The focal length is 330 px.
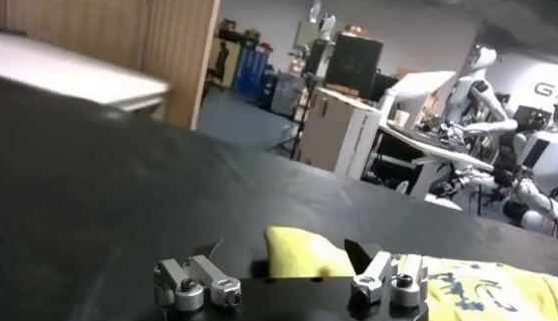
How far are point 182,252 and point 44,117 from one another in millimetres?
338

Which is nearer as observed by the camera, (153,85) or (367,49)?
(153,85)

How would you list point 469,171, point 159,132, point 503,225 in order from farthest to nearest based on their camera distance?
1. point 469,171
2. point 503,225
3. point 159,132

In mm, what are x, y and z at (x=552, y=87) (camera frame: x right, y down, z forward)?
(5502, -1452, 6642)

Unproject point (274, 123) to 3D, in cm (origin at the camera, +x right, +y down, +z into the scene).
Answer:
(-7.6, -59.7, 537.2)

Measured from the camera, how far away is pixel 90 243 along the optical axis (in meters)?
0.24

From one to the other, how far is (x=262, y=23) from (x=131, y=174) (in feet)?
25.00

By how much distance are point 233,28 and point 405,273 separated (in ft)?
25.99

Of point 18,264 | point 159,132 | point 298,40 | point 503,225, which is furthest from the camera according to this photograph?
point 298,40

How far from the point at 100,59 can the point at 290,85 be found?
199.78 inches

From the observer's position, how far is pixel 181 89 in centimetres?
110.4

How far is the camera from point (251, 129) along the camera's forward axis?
178.19 inches

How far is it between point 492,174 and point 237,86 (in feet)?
21.93

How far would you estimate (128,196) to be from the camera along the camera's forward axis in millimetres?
316

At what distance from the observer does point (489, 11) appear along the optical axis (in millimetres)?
6663

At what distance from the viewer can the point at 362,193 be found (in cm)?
53.4

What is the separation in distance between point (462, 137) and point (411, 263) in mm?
2726

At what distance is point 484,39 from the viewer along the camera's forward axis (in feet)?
22.27

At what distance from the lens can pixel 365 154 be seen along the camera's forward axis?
1230 millimetres

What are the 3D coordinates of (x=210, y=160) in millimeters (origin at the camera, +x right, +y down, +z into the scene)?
(-100, 0, 477)

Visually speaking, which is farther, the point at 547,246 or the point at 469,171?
the point at 469,171

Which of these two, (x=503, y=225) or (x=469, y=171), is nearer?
(x=503, y=225)

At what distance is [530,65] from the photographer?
6670 mm
